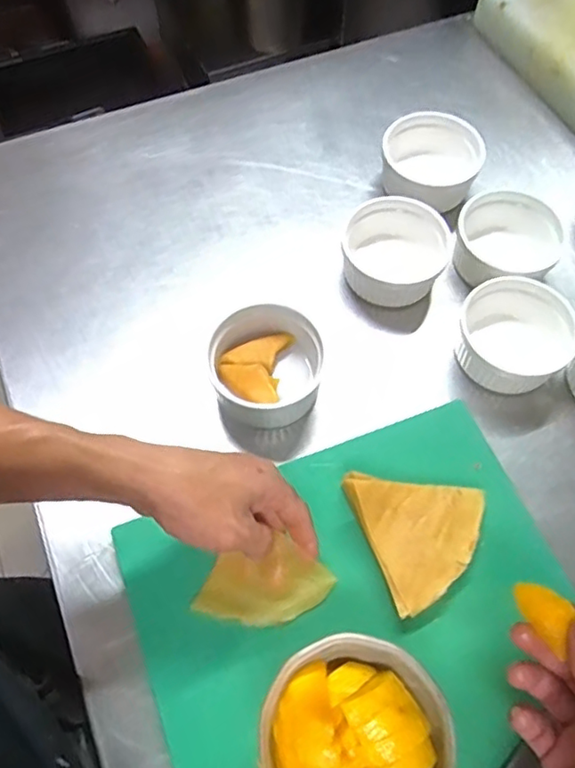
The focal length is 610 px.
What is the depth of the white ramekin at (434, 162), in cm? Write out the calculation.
Edges: (381, 159), (485, 159)
True size ≈ 10.8 cm
Size in pixels = 485 − 381 = 104 px
Distance from the camera = focal length × true size ÷ size in pixels = 610 × 10.8 ÷ 104 = 63.3 cm
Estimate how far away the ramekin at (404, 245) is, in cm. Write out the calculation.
Edges: (397, 196), (397, 308)
True size ≈ 10.6 cm
Size in pixels = 308 − 196 = 112 px
Distance from the camera = focal length × true size ÷ size in pixels = 610 × 10.6 ÷ 112 = 57.7 cm
